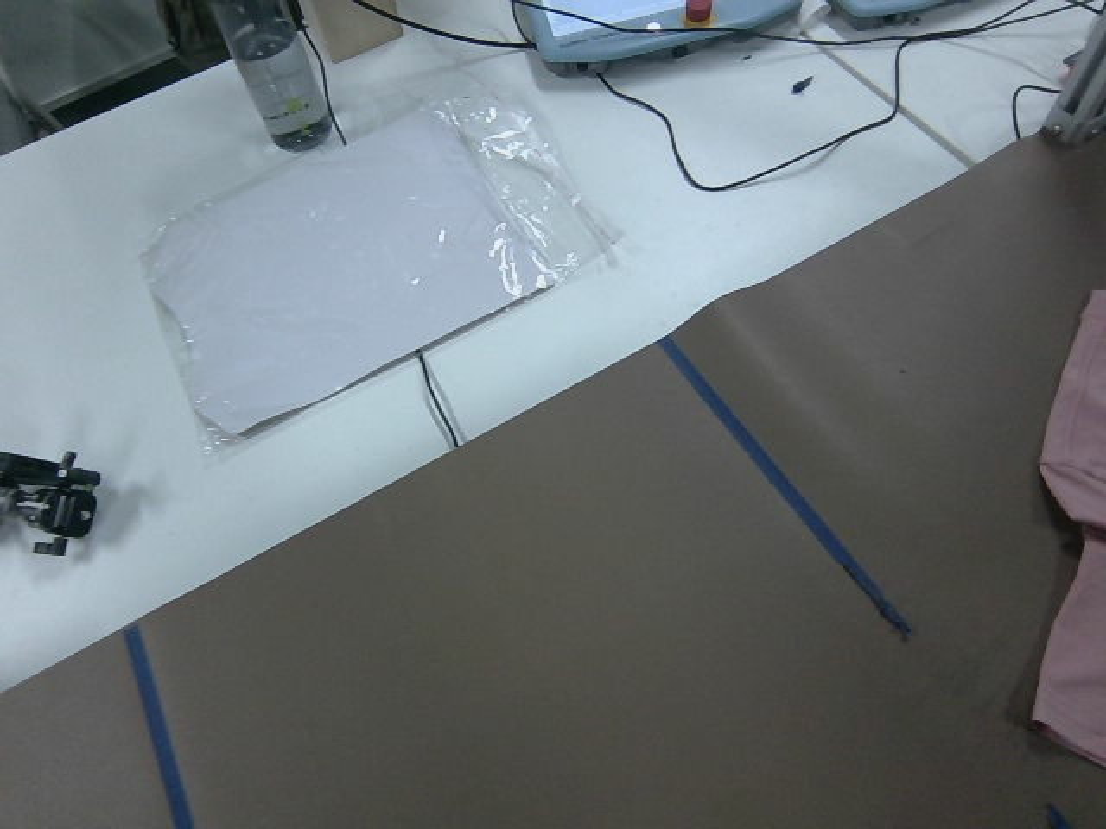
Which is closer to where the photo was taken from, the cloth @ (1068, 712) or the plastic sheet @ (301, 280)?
cloth
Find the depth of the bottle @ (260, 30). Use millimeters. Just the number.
774
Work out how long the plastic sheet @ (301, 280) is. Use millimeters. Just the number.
405
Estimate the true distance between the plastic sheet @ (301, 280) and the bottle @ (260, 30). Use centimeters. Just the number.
24.7
